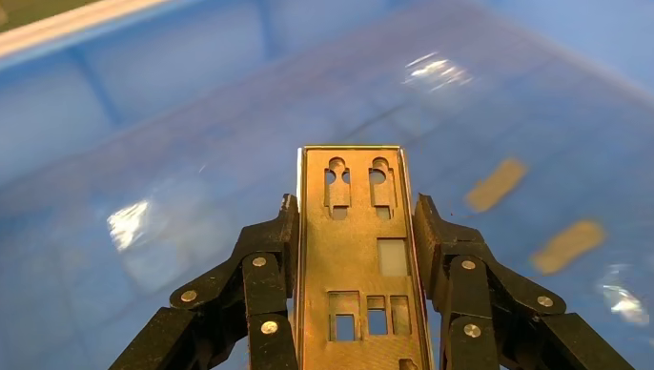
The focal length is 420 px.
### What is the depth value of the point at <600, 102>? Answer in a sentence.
I'd say 12 inches.

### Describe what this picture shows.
A black two-fingered gripper has a brass-coloured metal piece with cutouts between its fingers, above a blurry blue surface with two tan strips and some shiny patches.

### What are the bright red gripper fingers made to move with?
The gripper fingers are black, not red; they have jointed links.

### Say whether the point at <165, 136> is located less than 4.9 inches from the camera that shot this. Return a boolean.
False

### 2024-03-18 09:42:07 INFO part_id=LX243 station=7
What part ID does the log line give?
LX243

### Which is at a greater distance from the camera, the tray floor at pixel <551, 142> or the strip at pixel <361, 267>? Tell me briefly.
The tray floor, I'd say.

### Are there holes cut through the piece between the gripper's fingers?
Yes, there are several.

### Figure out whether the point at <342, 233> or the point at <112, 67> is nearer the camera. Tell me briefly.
The point at <342, 233>.

